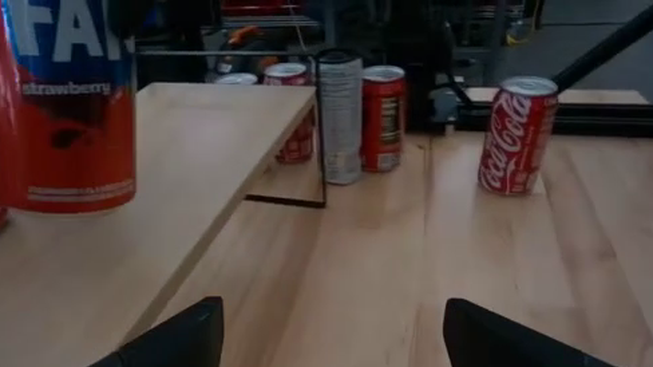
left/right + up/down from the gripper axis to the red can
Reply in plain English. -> Jog 4.1 inches left and 2.0 inches up.
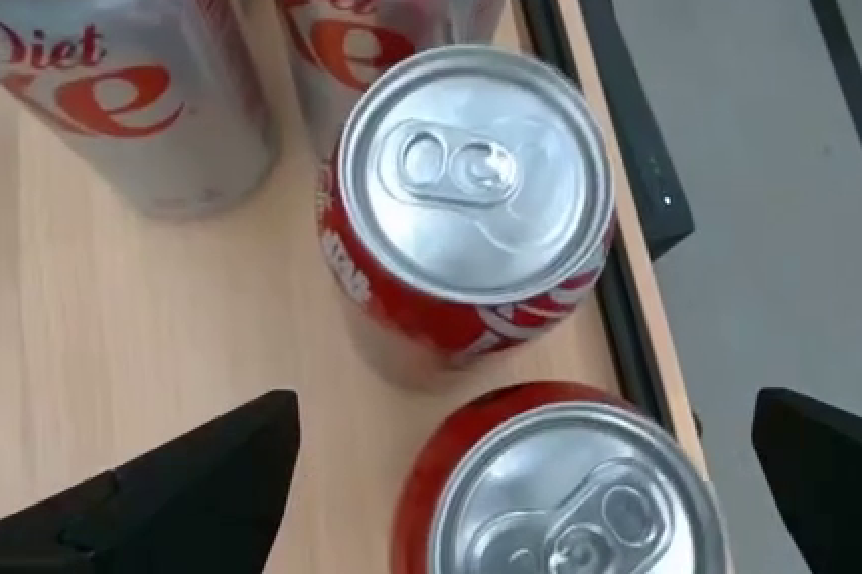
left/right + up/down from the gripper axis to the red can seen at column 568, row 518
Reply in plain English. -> Jog 0.2 inches right and 0.8 inches down.
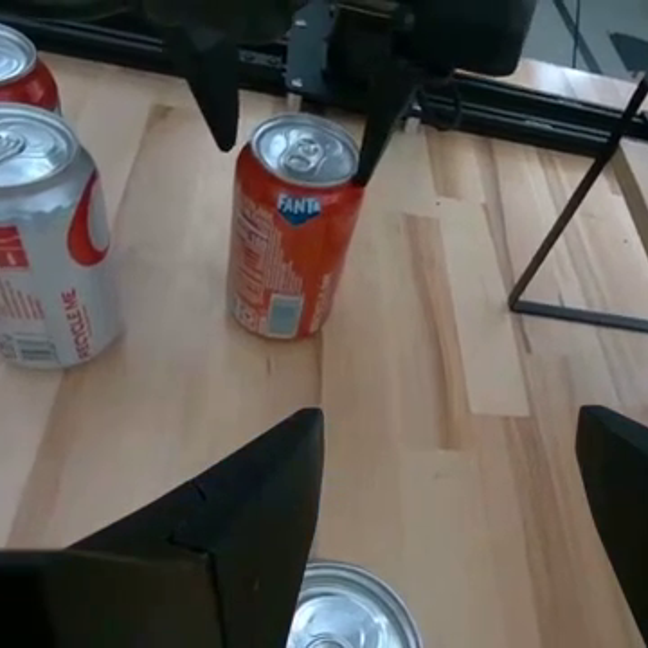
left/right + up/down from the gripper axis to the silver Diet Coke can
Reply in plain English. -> Jog 6.4 inches left and 0.4 inches up.
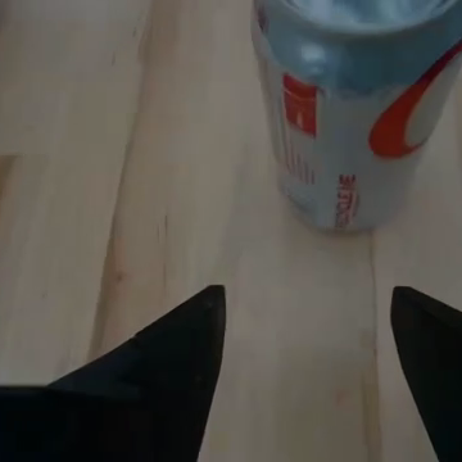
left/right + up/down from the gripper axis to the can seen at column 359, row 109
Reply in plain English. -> Jog 0.6 inches right and 1.9 inches up.
